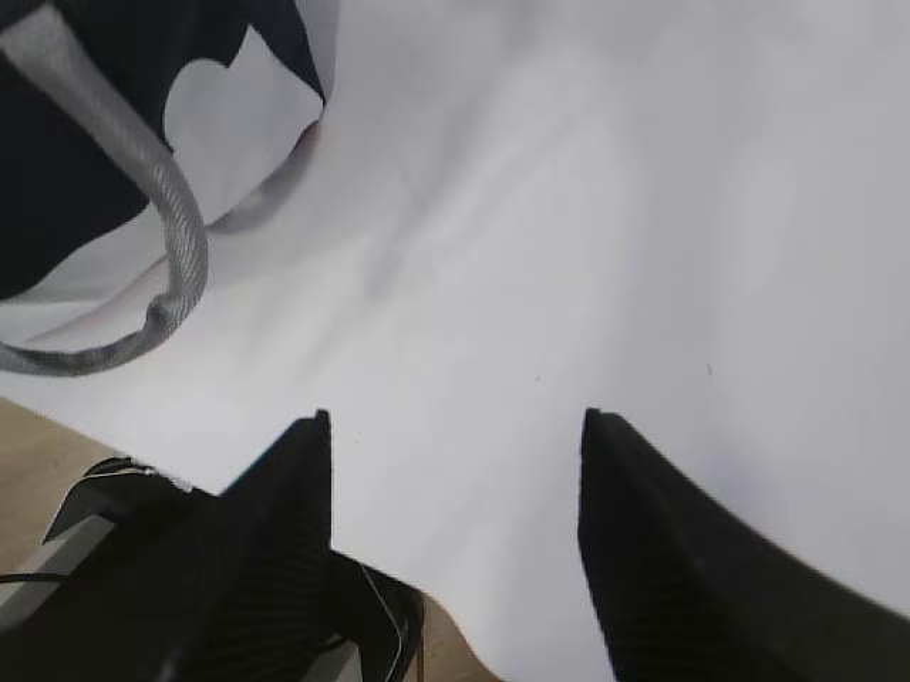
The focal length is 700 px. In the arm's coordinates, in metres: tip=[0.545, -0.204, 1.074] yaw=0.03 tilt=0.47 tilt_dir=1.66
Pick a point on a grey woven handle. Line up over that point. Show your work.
Grey woven handle: pixel (39, 43)
Spot straight below the gripper: (458, 379)
Error right in the image ≈ -0.117 m
Error up in the image ≈ 0.108 m
Image right, in the arm's axes = (cos(yaw), sin(yaw)) = (cos(0.03), sin(0.03)) = (1.000, 0.030)
Image up, in the arm's axes = (-sin(yaw), cos(yaw)) = (-0.030, 1.000)
Move = error right × image right + error up × image up = -0.117 × (1.000, 0.030) + 0.108 × (-0.030, 1.000) = (-0.120, 0.104) m
Target = tip + move = (0.545, -0.204) + (-0.120, 0.104) = (0.425, -0.100) m
Distance to move = √((-0.120)² + 0.104²) = 0.159 m
Lined up to begin with (within 0.02 m)? 0.159 ≥ 0.02, so no
